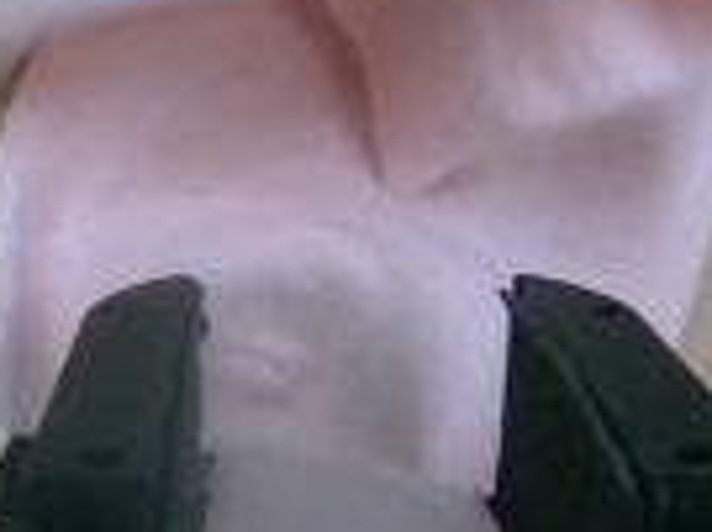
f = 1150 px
For the point at x=414, y=360 and the point at x=145, y=429, whose distance to the camera is larger? the point at x=414, y=360
Depth of the point at x=92, y=413 from the viewer in cm? Roughly 8 centimetres from the viewpoint.
What distance is the point at x=609, y=192 from the camera at in cm? Looks like 12 centimetres.
The point at x=129, y=192 vs the point at x=171, y=481: is the first one nearer the camera? No.
Judging from the image, how far is the point at x=609, y=192 from the point at x=92, y=413 in cm? The distance is about 6 centimetres.
depth from camera for the point at x=145, y=92
[cm] 11 centimetres.
